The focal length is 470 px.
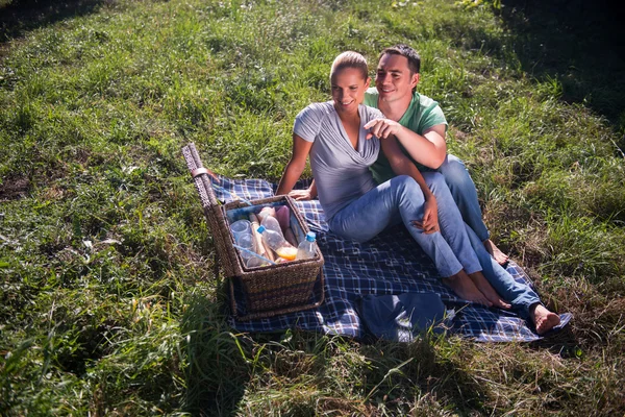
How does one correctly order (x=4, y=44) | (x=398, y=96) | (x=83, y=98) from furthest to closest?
(x=4, y=44) > (x=83, y=98) > (x=398, y=96)

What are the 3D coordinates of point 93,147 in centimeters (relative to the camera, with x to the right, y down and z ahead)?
(-204, -57, 434)

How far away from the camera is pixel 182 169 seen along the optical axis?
431 centimetres

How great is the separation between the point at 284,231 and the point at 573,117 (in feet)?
13.1

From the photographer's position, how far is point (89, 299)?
9.16ft

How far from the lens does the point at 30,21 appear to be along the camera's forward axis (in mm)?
7078

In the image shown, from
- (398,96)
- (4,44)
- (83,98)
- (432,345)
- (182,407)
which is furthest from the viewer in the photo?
(4,44)

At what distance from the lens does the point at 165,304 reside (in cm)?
299

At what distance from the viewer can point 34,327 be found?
99.7 inches

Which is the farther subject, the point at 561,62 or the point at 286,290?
the point at 561,62

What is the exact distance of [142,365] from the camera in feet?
7.98

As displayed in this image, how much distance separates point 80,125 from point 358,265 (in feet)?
10.1

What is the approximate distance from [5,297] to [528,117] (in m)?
5.22

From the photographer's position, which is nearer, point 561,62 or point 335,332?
point 335,332

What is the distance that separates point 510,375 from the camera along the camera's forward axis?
2.80m

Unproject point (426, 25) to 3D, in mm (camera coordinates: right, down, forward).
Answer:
(1864, -2988, 7617)

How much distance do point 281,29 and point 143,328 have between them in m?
5.52

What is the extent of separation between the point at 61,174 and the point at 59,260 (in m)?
1.23

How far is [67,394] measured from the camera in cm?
224

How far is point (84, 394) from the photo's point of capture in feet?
7.50

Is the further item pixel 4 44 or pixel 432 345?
pixel 4 44

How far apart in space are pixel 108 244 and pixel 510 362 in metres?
2.81

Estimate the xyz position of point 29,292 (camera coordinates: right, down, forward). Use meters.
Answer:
(-1.73, 0.51, 2.85)
